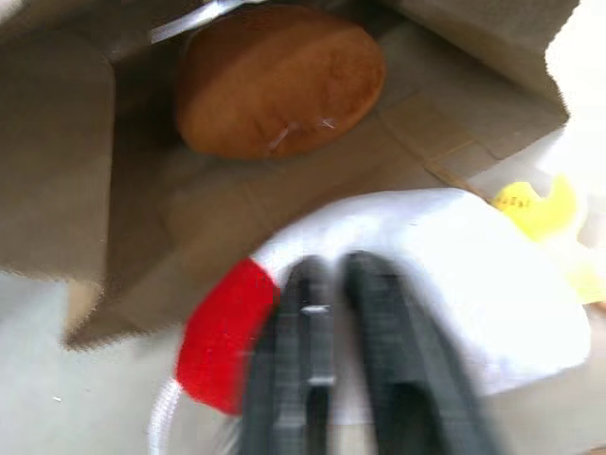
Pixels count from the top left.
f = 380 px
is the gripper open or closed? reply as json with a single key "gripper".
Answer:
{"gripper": "closed"}
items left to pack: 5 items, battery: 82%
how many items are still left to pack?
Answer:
5 items
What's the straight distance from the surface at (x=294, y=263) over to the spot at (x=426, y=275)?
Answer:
0.032 m
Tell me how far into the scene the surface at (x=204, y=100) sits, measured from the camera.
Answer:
0.142 m
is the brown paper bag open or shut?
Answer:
it's open, and you can see right inside it.
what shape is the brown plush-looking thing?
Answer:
it's a rounded oval, a bit like a potato.
